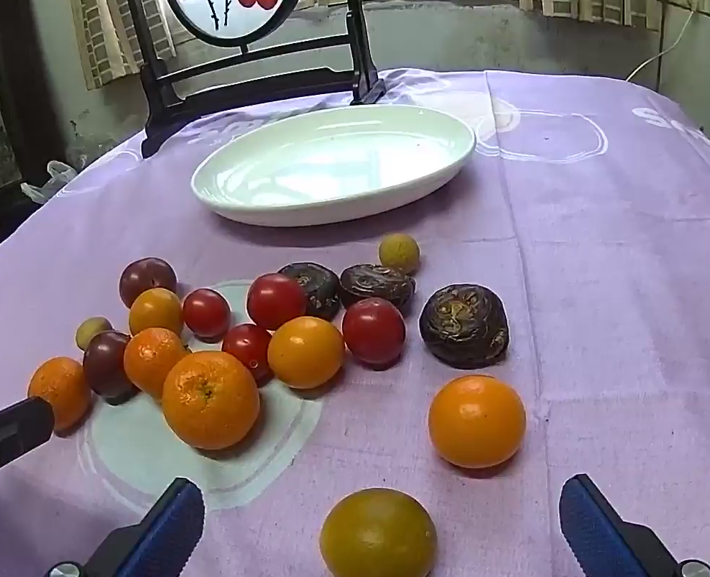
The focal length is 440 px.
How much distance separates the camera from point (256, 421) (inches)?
8.1 inches
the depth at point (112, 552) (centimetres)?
6.8 centimetres
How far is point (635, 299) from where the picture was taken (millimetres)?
222 millimetres
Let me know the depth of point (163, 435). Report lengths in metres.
0.205 metres
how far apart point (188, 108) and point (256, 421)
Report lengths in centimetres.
61.9 centimetres
